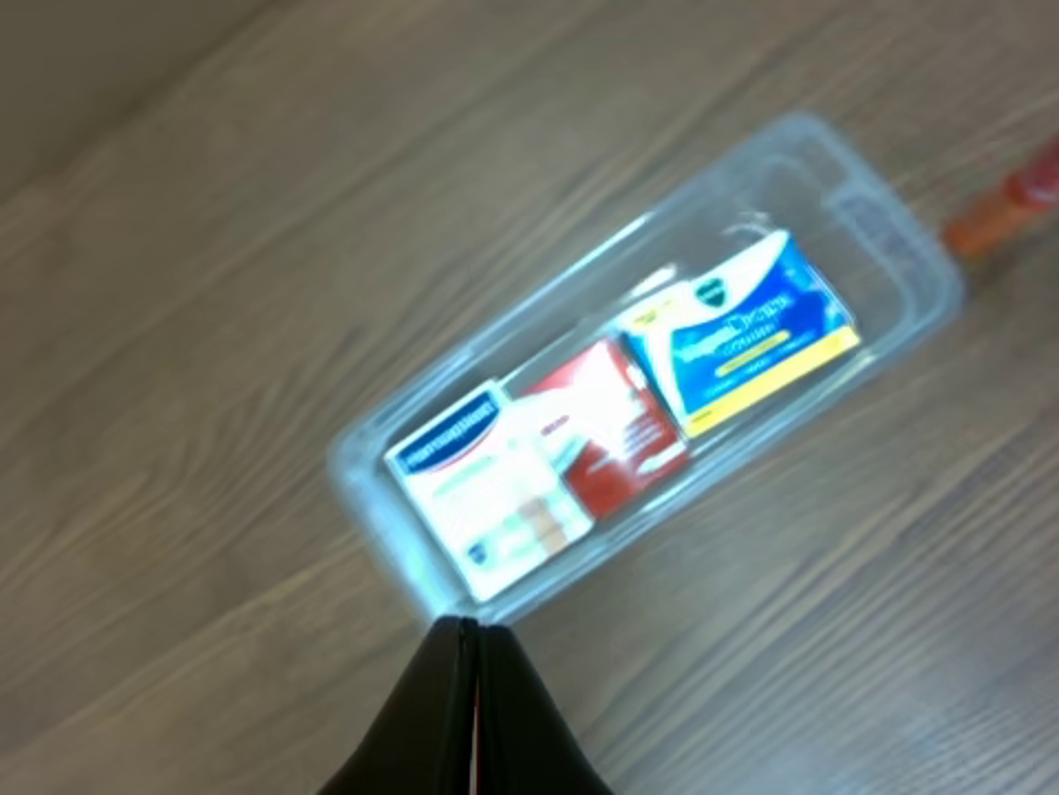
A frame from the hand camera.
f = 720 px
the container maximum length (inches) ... 12.7
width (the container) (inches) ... 6.7
